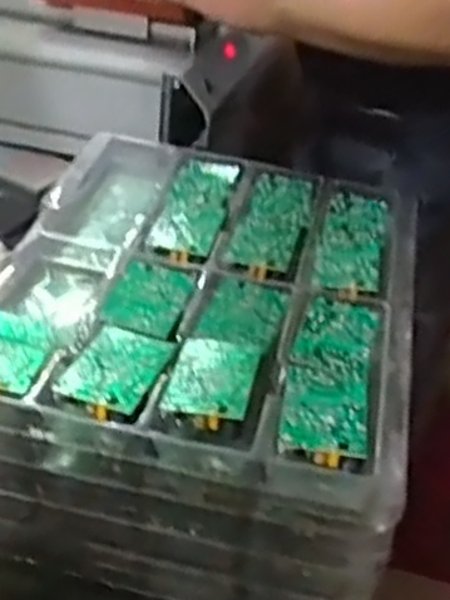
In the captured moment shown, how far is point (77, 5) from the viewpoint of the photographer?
1080 millimetres

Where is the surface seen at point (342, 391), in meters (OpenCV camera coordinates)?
(0.087, 0.068, 0.647)

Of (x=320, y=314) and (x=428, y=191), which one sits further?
(x=428, y=191)

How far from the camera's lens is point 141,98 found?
1.016 m

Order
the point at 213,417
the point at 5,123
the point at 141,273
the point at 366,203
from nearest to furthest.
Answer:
1. the point at 213,417
2. the point at 141,273
3. the point at 366,203
4. the point at 5,123

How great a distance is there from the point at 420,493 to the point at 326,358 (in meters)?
0.933

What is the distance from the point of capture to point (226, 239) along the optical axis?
2.691 feet

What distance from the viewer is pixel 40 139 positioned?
1.034 meters

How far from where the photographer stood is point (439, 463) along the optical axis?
1.446 metres

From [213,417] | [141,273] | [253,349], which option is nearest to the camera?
[213,417]

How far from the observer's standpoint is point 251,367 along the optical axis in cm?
64.8

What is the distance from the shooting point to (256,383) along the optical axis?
0.641 metres

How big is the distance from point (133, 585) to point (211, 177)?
0.428m

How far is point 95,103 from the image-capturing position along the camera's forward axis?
1028mm

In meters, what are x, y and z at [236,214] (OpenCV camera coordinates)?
(0.010, -0.082, 0.862)

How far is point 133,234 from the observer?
828 millimetres

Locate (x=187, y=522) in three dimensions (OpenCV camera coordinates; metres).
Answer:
(-0.028, 0.164, 0.630)

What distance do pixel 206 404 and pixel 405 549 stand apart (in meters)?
1.182

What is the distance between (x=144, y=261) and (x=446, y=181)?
1.591 ft

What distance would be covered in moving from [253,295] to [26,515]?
260 millimetres

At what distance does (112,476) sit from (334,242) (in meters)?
0.334

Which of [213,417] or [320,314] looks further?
[320,314]

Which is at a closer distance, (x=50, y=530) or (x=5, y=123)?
(x=50, y=530)
